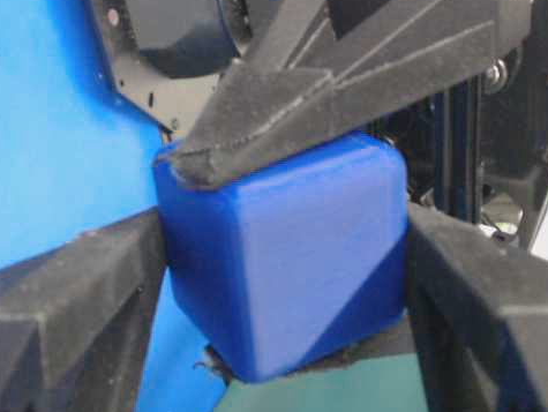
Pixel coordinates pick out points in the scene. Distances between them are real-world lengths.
The Euclidean distance from the spot at [525, 80] to the spot at [343, 327] measures 114 mm.
From the viewpoint of this photo, the spot at [14, 59] is 450 mm away.
The distance from the camera to the spot at [150, 25] is 522 mm.
